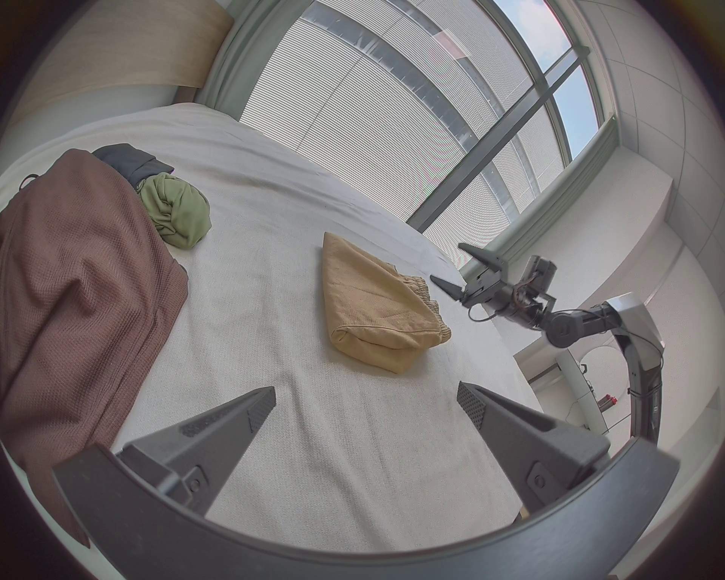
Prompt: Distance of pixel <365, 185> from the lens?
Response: 47.2 inches.

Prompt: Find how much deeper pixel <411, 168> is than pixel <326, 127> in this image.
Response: 11.2 inches.

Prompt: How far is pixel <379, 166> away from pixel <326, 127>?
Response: 15.9 inches.

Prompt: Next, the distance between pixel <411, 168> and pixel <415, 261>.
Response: 32.9 inches.

